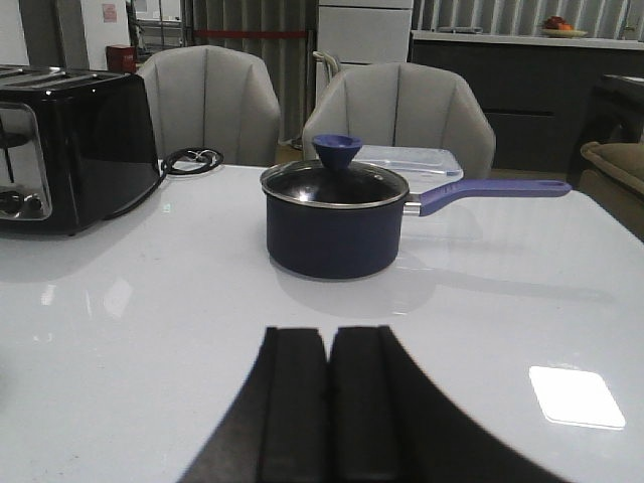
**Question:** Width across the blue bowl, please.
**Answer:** about 4.5 centimeters

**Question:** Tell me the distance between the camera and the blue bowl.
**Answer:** about 55.9 centimeters

